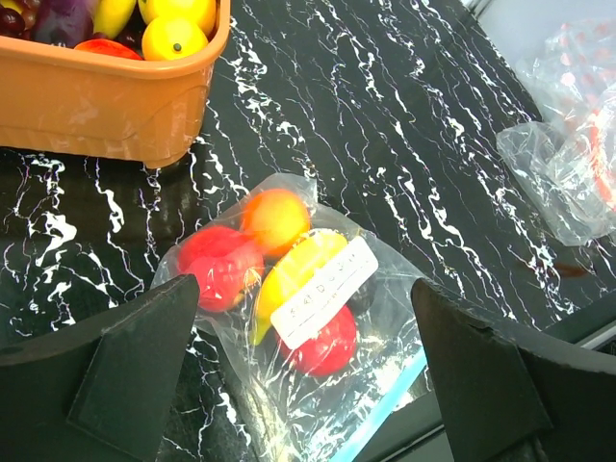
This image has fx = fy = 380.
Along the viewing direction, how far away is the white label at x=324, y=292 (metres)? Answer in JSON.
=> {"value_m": 0.340}
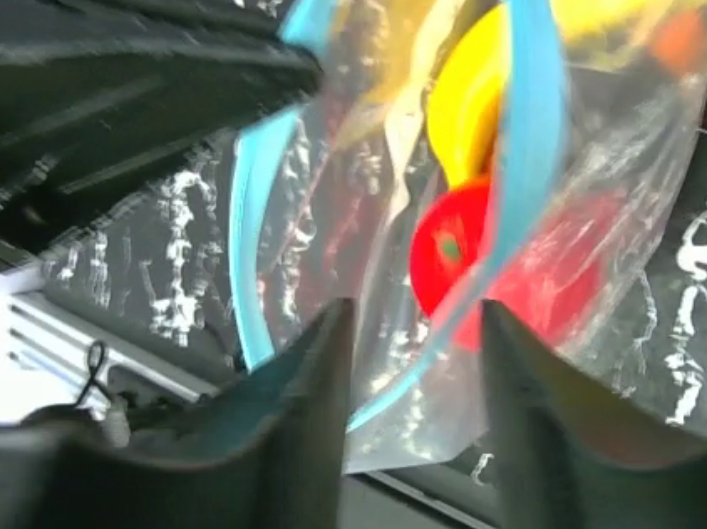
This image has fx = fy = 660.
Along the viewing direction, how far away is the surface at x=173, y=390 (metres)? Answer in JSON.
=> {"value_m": 0.631}
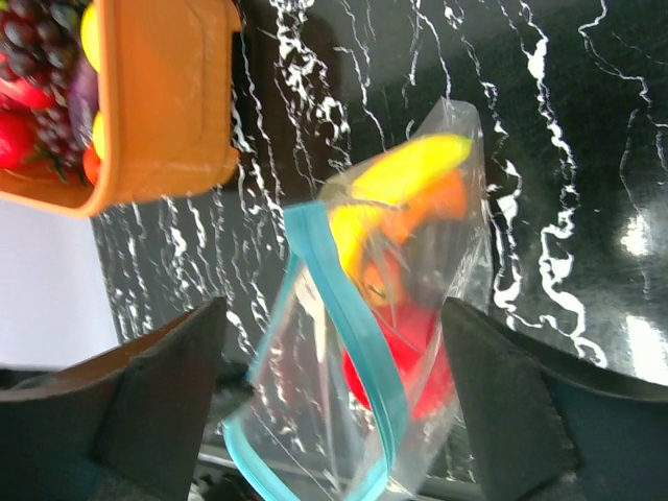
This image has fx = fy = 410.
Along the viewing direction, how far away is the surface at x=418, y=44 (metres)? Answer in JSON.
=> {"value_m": 0.349}
